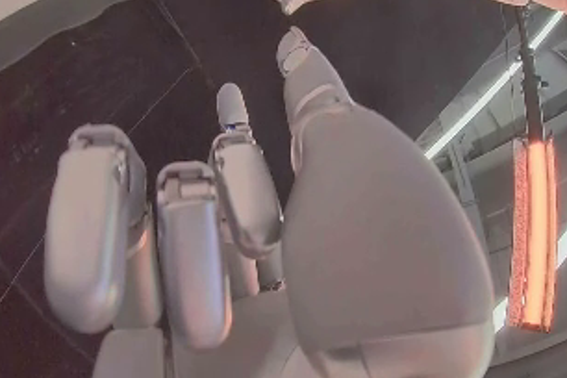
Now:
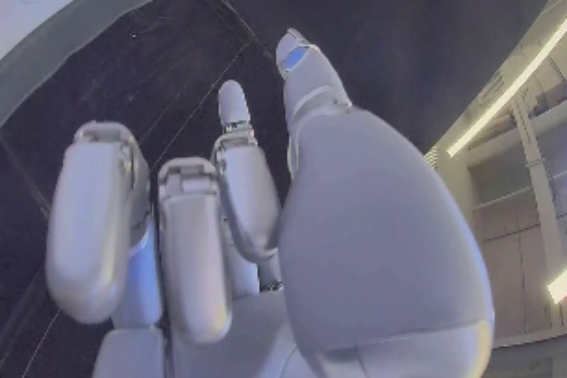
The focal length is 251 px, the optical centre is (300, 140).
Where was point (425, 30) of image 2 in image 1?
[367, 75]
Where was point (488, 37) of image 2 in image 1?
[428, 86]
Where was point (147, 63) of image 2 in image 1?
[84, 77]
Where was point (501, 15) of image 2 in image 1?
[442, 66]
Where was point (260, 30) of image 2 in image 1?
[204, 56]
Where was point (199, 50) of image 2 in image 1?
[139, 71]
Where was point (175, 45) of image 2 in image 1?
[114, 61]
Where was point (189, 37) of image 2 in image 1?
[130, 56]
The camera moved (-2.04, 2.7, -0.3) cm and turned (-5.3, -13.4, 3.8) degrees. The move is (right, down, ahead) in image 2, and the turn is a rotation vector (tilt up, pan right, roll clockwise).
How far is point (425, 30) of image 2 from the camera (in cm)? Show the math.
In image 1: (367, 75)
Lens distortion: too large to triangulate
Depth by eye ≈ 101.4 cm
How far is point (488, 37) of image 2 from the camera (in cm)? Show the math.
In image 1: (428, 86)
Lens distortion: too large to triangulate
Depth by eye ≈ 100.3 cm
